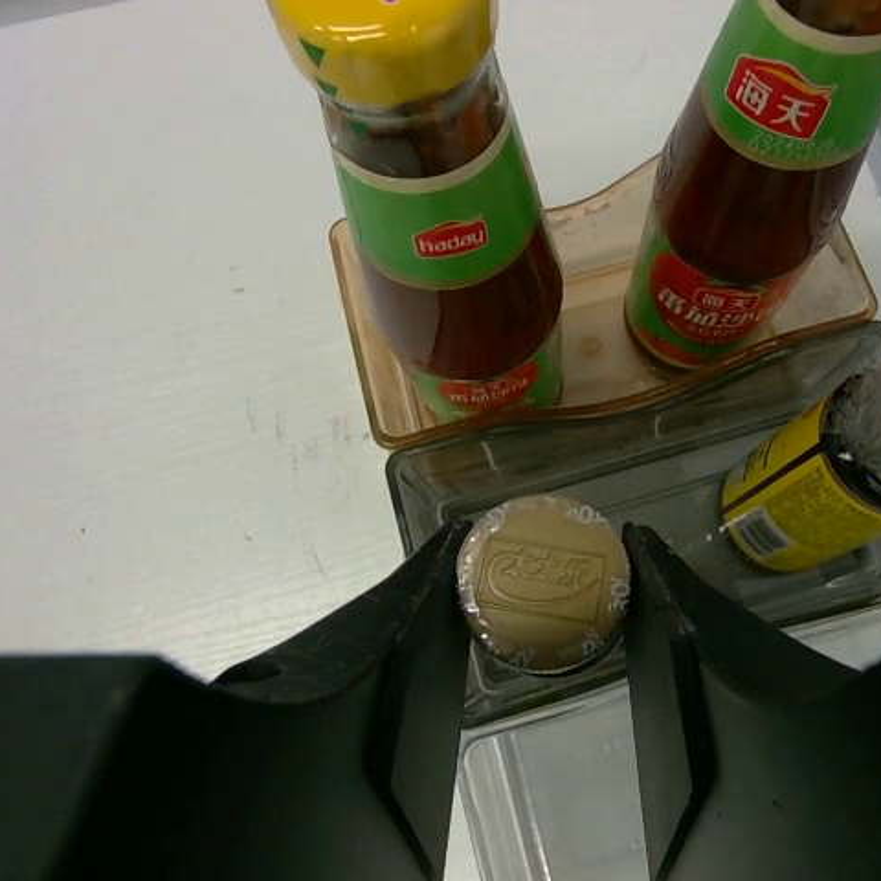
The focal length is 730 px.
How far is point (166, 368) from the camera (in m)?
0.29
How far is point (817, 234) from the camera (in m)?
0.19
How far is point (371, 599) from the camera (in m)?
0.10
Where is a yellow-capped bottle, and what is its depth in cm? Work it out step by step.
Pixel: (461, 267)
Edges: (347, 218), (531, 172)
Size in the image = sqrt((531 - 347)^2 + (218 - 172)^2) = 190 px
Physical size: about 3.7 cm
Distance from the camera = focal length * physical size / size in the image = 730 * 3.7 / 190 = 14.2 cm
